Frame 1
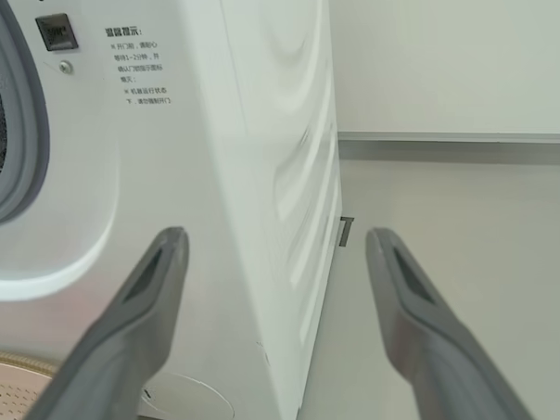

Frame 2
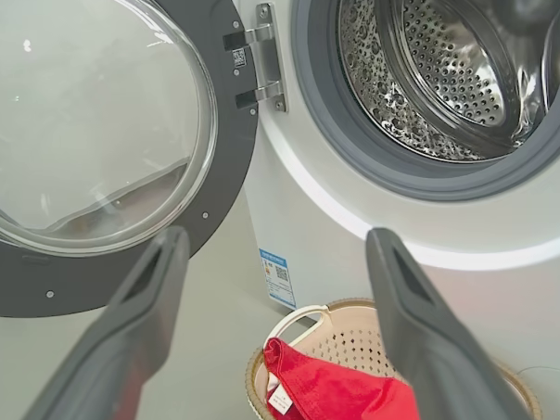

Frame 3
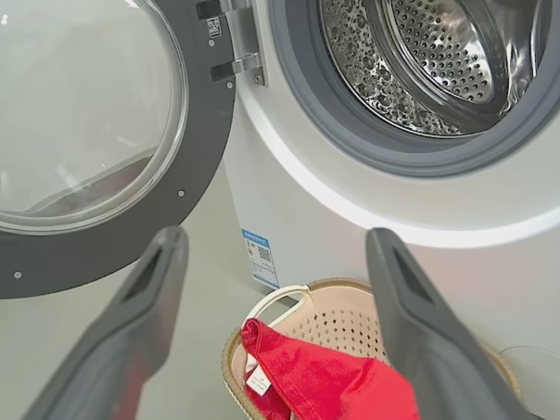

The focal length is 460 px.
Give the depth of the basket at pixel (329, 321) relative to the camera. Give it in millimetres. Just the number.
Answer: 605
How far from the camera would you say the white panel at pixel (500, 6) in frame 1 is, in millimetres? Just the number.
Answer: 726
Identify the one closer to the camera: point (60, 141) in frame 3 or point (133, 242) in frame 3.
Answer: point (60, 141) in frame 3
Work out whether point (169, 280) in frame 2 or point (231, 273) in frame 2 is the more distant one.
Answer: point (231, 273) in frame 2
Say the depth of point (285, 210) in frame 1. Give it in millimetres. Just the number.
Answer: 425
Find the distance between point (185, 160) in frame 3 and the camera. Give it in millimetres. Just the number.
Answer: 523
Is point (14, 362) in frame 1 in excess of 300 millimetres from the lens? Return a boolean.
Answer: true
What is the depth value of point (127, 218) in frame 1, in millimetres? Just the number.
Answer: 316
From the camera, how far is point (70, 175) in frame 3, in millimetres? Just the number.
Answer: 418
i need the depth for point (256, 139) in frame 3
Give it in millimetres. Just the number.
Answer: 602
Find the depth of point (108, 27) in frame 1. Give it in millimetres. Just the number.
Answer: 239
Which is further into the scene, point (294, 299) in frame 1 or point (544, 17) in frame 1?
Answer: point (544, 17) in frame 1
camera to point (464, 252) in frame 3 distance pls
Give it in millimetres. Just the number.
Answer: 466
